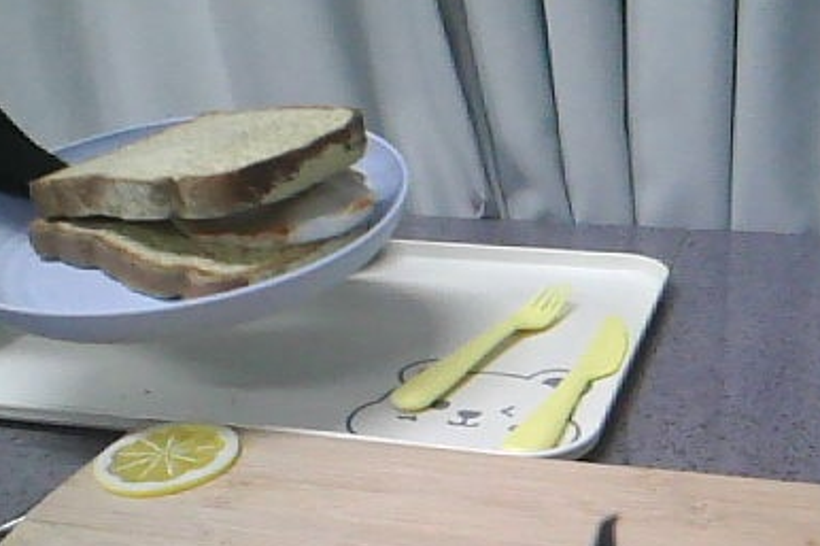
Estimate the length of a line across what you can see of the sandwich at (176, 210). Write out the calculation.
Actual size ≈ 16.4 cm
Edges: (30, 243), (358, 170)
Apparent size = √((358 - 30)² + (243 - 170)²) = 336 px
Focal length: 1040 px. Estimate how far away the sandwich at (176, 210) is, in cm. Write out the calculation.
Depth = focal length · actual size / apparent size = 1040 · 16.4 / 336 = 50.8 cm
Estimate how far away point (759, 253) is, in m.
0.721
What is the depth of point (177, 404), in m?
0.528
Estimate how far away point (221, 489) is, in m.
0.429
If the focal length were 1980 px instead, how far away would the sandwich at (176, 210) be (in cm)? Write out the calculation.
Depth = focal length · actual size / apparent size = 1980 · 16.4 / 336 = 96.6 cm
